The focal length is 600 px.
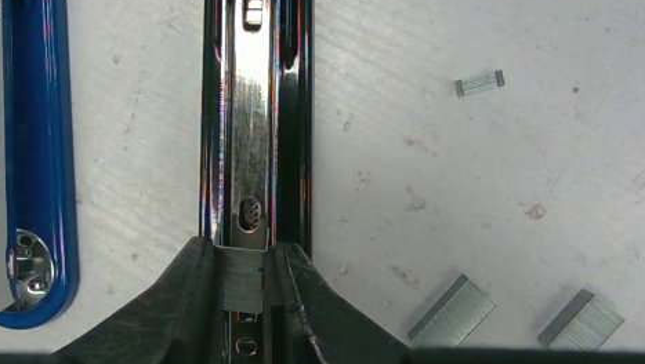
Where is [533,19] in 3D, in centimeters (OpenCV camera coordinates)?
(6.3, -4.9, 18.9)

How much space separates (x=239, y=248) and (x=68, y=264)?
66 mm

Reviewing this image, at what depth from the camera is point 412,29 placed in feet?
0.62

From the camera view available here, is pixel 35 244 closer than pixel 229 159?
No

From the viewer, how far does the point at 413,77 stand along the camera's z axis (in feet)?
0.62

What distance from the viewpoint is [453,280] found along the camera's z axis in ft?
0.64

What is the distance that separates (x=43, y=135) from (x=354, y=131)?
0.319 feet

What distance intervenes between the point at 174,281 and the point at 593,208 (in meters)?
0.14

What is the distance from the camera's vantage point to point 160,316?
0.09m

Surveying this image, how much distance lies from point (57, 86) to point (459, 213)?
0.434 feet

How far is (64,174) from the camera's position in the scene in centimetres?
18.3

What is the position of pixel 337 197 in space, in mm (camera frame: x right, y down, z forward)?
(4, 5, 192)

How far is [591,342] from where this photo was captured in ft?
0.63

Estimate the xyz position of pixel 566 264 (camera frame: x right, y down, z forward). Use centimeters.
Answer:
(7.6, 2.6, 19.7)

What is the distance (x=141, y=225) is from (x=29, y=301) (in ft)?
0.14

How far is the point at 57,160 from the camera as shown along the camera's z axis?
18.1 centimetres

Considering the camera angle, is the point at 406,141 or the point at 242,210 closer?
the point at 242,210

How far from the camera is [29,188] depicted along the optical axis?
0.18 m

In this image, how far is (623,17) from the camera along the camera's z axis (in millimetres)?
190

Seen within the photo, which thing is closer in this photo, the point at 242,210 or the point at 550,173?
the point at 242,210

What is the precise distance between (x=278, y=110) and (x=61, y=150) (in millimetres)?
75
